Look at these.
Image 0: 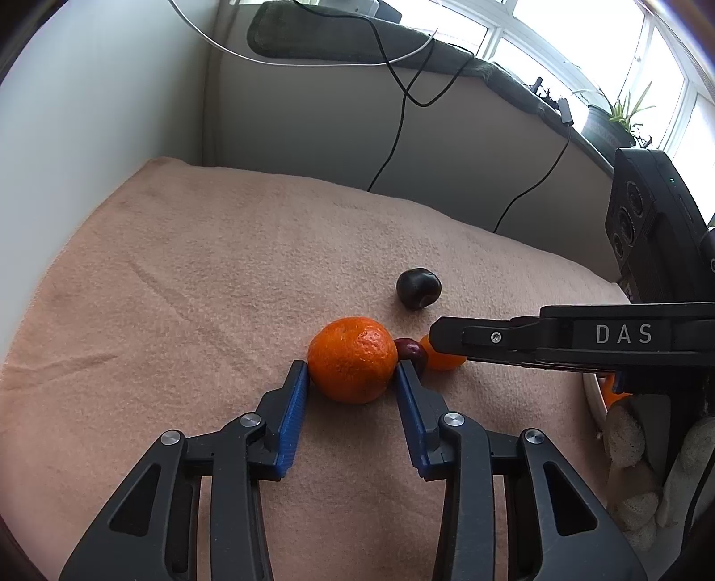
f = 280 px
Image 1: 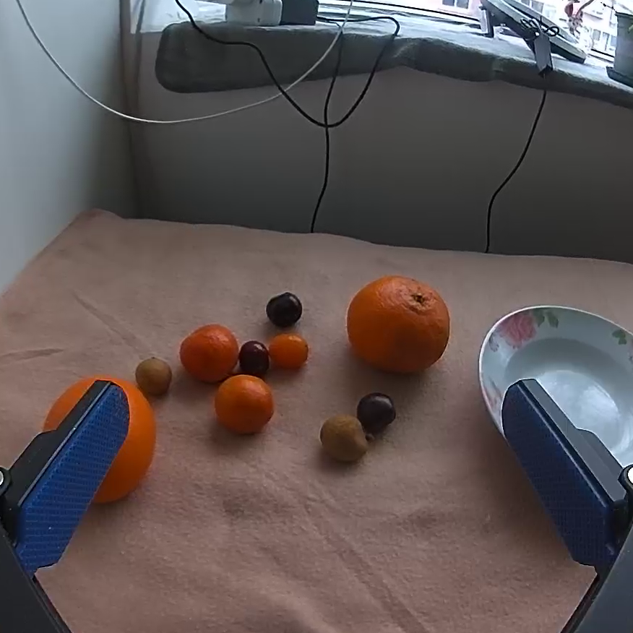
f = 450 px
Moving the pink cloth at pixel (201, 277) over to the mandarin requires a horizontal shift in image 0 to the right.
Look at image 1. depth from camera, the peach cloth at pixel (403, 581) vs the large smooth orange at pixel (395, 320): closer
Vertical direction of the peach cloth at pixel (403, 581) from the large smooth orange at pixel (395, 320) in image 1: down
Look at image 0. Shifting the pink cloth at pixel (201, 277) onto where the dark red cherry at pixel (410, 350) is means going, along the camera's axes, 11.8 cm to the right, 3.8 cm down and 1.0 cm back.
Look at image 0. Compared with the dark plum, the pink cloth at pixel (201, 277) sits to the left in the photo.
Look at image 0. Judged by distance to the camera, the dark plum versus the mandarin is farther.
